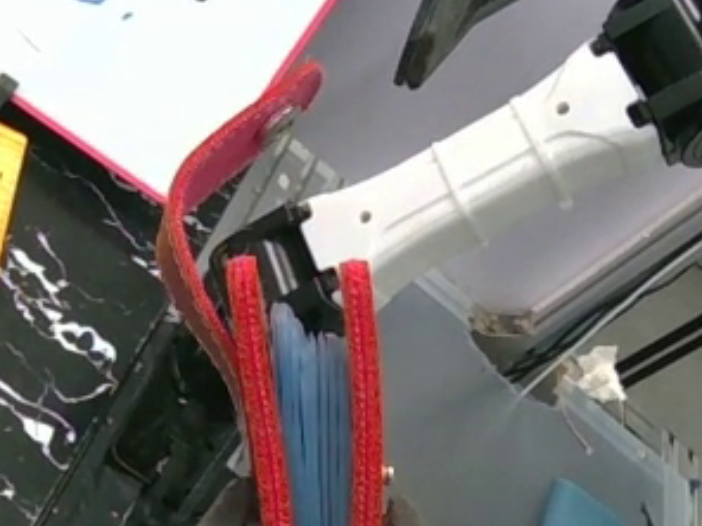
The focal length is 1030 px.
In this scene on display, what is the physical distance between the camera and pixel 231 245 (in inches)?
23.47

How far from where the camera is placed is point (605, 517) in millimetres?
867

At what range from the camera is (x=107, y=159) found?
70.6 centimetres

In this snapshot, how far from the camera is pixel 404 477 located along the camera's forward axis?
756 mm

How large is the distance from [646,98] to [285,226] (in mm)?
205

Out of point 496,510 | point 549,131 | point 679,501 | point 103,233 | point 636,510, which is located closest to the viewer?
point 549,131

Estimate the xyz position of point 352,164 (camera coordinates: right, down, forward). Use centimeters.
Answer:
(0.1, -8.4, 90.8)

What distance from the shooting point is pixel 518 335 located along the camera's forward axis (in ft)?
3.050

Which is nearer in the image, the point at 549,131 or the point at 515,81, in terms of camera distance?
the point at 549,131

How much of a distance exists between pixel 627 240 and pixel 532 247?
8.2 centimetres

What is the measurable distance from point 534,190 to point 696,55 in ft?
0.341

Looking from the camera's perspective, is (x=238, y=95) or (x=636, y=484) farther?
(x=636, y=484)

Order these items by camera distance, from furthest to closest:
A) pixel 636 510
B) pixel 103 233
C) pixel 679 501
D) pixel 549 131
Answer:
1. pixel 679 501
2. pixel 636 510
3. pixel 103 233
4. pixel 549 131

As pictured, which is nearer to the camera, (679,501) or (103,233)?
(103,233)

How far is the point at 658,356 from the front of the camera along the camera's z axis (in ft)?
6.510

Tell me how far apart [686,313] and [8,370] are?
162.0 centimetres

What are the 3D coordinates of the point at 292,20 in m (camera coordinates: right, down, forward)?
(-0.040, -0.166, 0.724)

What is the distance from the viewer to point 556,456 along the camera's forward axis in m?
0.901

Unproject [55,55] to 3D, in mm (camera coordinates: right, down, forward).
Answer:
(-196, -136, 692)

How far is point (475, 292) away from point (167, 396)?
38.3 centimetres

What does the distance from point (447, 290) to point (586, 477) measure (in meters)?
0.210

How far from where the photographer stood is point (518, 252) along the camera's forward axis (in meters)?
0.913

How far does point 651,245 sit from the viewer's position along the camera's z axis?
85.6 cm
